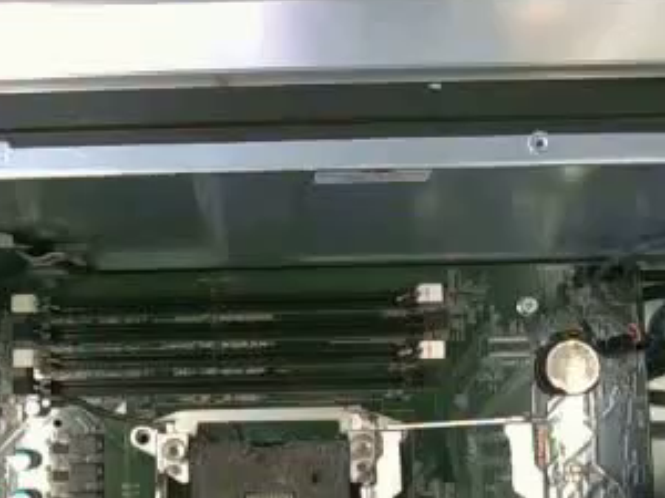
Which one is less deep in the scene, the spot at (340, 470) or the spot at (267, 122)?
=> The spot at (267, 122).
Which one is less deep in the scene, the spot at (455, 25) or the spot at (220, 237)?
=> The spot at (220, 237).
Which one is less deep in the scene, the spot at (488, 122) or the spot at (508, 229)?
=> The spot at (488, 122).
